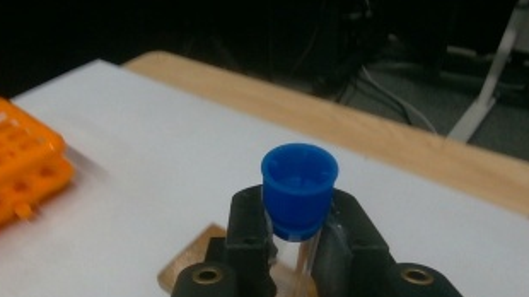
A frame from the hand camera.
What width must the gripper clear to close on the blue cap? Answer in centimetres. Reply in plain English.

The physical width of the blue cap comes out to 1.4 centimeters.

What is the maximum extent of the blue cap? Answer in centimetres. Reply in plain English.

The true length of the blue cap, not its pixel size, is 2.1 centimeters.

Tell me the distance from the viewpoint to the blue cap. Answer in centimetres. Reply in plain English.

The estimated depth of the blue cap from the camera is 7.0 centimeters.

